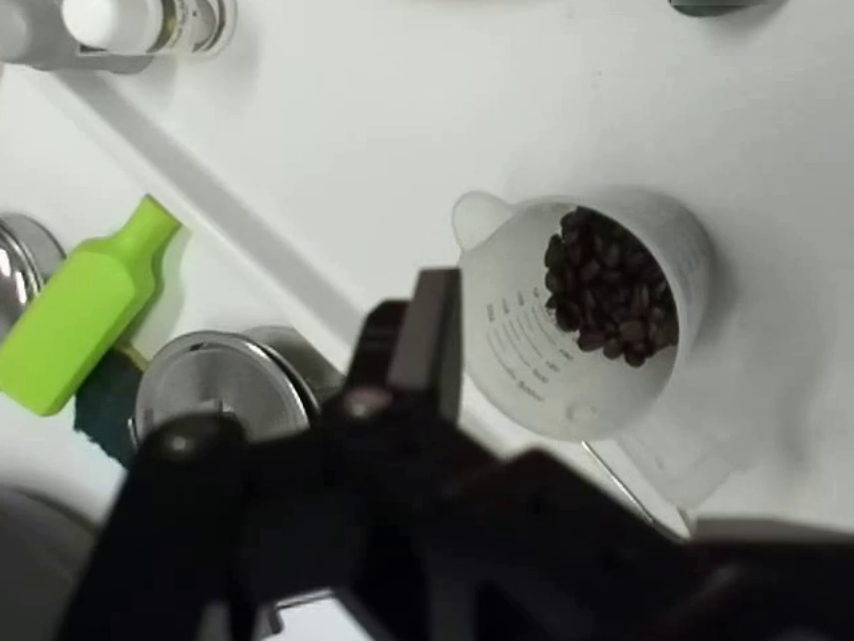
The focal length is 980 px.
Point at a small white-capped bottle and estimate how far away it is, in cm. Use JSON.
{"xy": [184, 11], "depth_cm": 43.9}
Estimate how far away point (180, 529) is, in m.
0.095
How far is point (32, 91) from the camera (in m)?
0.528
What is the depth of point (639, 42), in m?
0.390
